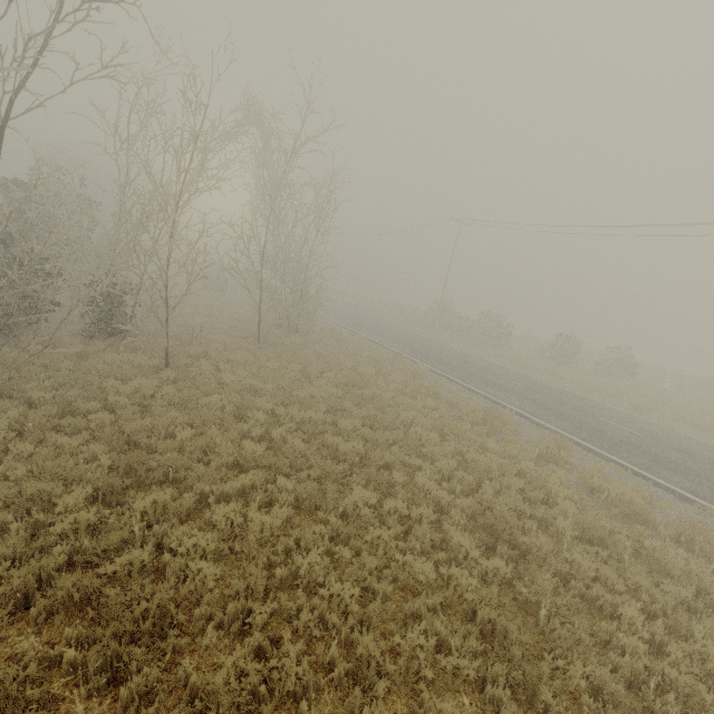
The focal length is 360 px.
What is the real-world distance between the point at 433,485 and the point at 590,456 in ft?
23.9

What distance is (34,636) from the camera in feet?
14.2

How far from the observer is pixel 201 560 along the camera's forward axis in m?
5.61

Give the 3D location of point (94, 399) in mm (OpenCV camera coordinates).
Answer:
(-7411, 1212, 10070)

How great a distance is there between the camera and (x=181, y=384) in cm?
1178

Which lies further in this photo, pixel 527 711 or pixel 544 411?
pixel 544 411

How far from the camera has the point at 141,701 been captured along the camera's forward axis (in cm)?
387

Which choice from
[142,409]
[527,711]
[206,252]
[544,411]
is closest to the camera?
[527,711]

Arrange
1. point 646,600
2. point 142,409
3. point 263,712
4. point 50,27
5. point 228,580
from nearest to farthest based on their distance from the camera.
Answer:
point 263,712 < point 228,580 < point 646,600 < point 50,27 < point 142,409

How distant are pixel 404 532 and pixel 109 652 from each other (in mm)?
4760

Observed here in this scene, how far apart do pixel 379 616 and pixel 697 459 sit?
46.0ft

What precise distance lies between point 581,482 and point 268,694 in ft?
31.7

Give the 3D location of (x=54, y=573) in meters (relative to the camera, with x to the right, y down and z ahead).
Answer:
(-4.17, 2.98, 4.91)

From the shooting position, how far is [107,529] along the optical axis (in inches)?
225

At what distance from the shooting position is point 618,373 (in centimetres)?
2816

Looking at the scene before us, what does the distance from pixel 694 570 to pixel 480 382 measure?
1237cm

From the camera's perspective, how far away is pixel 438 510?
793 cm

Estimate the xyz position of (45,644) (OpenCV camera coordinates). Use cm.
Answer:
(-373, 344, 427)

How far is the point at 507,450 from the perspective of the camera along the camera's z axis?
430 inches

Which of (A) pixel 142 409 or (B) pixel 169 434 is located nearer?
(B) pixel 169 434

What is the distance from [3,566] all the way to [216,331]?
16014 millimetres

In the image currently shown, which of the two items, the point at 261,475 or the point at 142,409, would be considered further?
the point at 142,409
